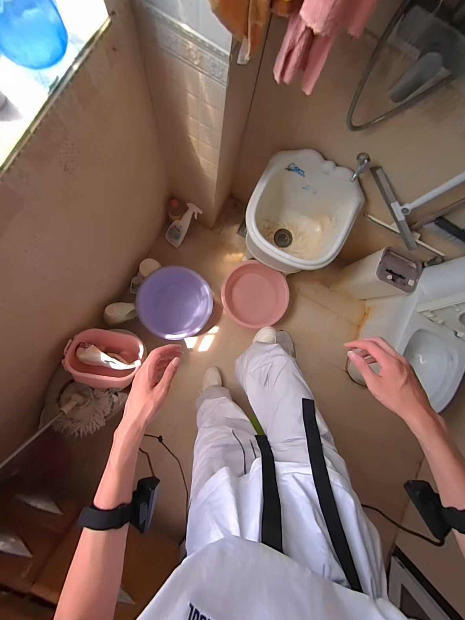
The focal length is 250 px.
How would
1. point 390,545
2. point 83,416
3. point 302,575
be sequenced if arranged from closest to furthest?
point 302,575, point 83,416, point 390,545

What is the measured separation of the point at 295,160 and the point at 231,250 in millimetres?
573

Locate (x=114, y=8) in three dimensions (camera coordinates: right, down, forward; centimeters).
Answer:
(-23.3, -59.6, 48.6)

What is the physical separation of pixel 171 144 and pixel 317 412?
1.007m

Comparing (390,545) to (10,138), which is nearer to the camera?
(10,138)

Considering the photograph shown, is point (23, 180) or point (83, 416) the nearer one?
point (23, 180)

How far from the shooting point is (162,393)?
1.373 ft

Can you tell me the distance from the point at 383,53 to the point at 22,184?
2.835 feet

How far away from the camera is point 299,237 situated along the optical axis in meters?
1.176

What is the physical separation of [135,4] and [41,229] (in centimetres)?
52.0

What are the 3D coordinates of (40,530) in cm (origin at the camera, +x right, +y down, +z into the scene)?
(-60.7, 69.6, 77.6)

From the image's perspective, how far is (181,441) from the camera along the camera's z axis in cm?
122.4

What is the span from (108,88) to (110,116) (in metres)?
0.060

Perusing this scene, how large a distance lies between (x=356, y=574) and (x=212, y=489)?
0.261 metres

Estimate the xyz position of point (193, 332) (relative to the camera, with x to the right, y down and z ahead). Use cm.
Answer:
(-19.0, 11.1, 120.6)

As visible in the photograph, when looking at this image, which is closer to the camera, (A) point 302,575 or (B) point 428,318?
(A) point 302,575

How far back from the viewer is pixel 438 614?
3.543 ft

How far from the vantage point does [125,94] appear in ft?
2.083

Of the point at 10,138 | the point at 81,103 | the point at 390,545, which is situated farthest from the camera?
the point at 390,545

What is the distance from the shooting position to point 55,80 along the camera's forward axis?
18.25 inches

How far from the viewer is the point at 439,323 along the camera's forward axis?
1059 millimetres

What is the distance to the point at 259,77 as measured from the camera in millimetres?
755

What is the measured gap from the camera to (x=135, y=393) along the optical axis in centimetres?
41.7
